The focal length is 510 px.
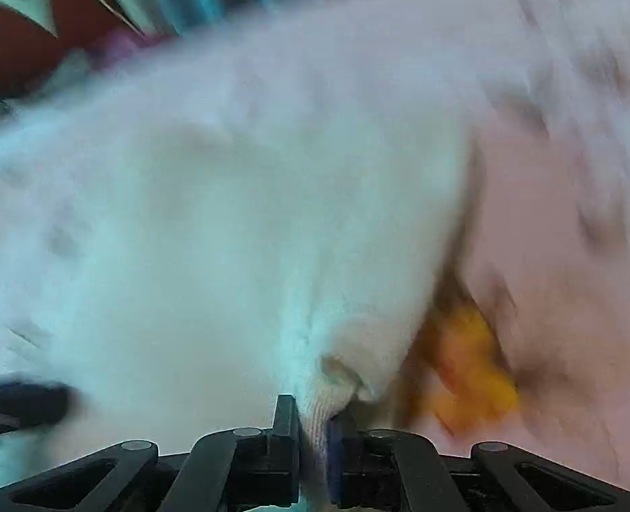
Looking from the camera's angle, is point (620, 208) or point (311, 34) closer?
point (620, 208)

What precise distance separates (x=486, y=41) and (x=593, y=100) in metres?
0.102

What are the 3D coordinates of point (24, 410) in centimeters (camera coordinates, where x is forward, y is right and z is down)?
(22.5, -15.3, 7.9)

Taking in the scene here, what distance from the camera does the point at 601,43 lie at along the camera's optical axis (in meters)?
0.272

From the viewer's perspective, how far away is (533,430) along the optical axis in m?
0.159

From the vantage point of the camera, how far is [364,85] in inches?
13.18

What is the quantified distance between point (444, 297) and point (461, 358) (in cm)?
3.2

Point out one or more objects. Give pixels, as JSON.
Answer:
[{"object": "garment", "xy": [178, 254]}]

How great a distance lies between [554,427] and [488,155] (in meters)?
0.148

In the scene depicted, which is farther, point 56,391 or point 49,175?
point 49,175

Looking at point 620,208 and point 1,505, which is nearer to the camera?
point 1,505

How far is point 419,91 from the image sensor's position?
1.017ft

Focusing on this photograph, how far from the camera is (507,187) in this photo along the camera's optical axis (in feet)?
0.774

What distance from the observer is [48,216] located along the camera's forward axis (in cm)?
40.2

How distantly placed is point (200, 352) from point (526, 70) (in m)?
0.251

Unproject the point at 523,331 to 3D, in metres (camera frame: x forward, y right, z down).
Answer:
(0.186, 0.082, 0.029)

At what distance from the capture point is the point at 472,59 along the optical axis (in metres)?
0.311

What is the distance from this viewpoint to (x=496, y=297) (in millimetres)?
200
